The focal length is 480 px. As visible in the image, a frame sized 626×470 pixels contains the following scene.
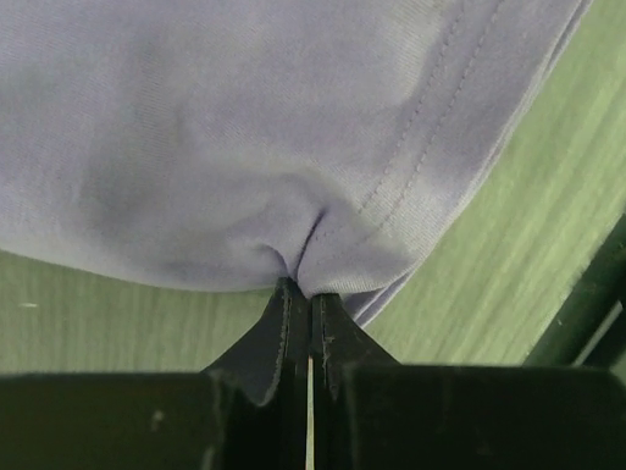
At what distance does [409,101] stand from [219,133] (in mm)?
48

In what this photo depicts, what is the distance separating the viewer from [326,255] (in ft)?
0.44

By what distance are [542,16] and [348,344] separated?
0.09 meters

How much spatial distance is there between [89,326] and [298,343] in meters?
0.09

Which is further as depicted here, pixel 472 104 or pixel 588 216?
pixel 588 216

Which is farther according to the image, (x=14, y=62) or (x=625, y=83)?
(x=625, y=83)

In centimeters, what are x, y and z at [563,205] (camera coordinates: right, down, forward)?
(7.9, -0.9, 14.9)

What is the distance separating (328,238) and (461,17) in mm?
65

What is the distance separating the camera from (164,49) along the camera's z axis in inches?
4.26

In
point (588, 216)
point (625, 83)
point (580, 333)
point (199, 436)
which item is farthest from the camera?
point (580, 333)

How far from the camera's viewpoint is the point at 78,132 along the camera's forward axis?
115 mm

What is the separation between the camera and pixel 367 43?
11.2cm

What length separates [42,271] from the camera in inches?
5.43

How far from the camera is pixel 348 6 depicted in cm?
10.7

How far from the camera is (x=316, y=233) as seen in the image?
0.441 feet

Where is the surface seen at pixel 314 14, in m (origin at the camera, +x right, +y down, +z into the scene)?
(0.000, -0.050, 0.108)

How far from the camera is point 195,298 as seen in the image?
0.490 ft

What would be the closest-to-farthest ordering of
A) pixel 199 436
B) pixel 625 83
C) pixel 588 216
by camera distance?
1. pixel 199 436
2. pixel 625 83
3. pixel 588 216

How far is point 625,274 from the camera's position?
0.624 feet

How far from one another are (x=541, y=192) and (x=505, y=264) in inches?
1.06

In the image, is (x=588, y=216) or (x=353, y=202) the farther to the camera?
(x=588, y=216)

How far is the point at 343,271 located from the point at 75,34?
8.7 centimetres

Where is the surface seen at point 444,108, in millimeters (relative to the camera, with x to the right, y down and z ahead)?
(34, -32, 122)
